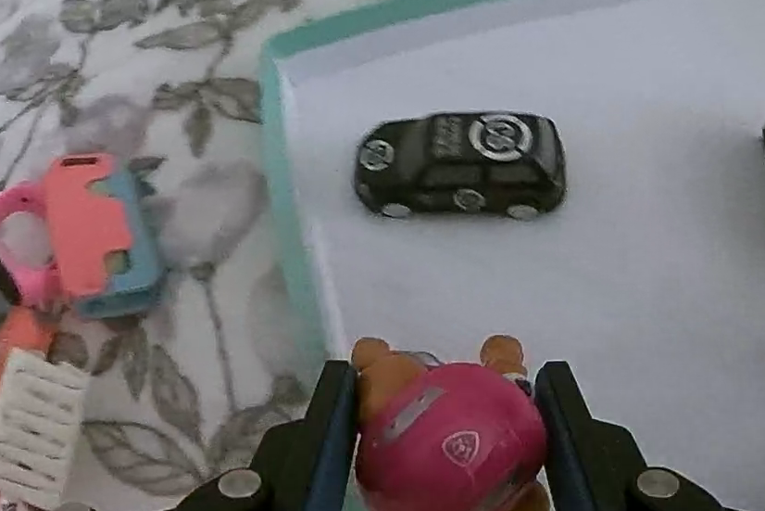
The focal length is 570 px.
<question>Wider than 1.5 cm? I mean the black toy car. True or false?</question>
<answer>true</answer>
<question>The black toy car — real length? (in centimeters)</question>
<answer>7.1</answer>
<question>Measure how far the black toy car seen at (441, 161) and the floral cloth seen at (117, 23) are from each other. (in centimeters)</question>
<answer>22.0</answer>
